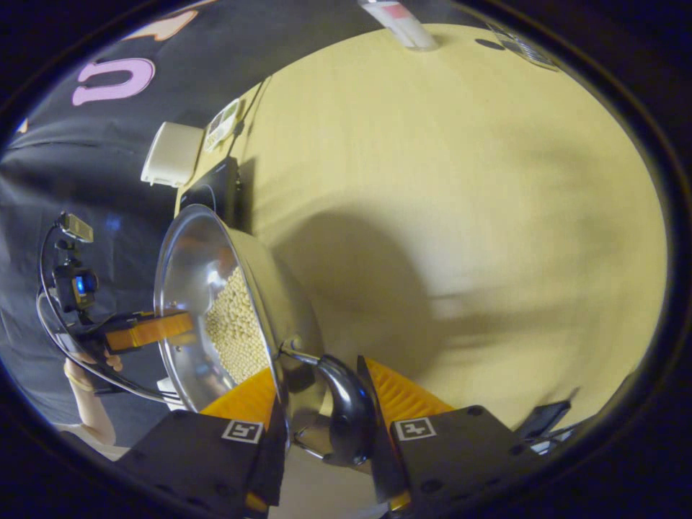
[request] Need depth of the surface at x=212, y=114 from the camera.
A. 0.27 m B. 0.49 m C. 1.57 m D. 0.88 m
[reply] B.
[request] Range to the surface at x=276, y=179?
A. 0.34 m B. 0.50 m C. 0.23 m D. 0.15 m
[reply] A.
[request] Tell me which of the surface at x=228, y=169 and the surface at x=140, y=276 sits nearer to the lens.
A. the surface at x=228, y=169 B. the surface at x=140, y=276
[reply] A.
